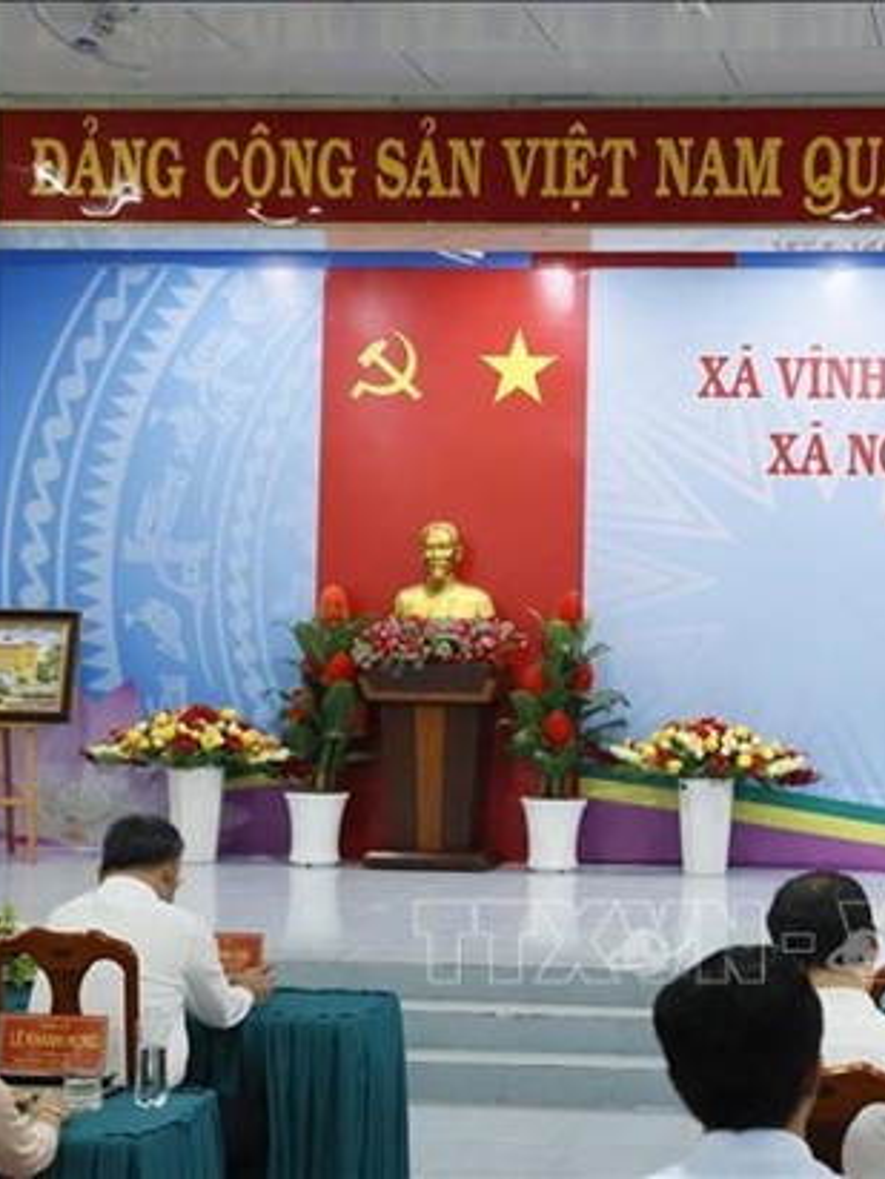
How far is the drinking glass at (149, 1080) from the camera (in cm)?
377.9
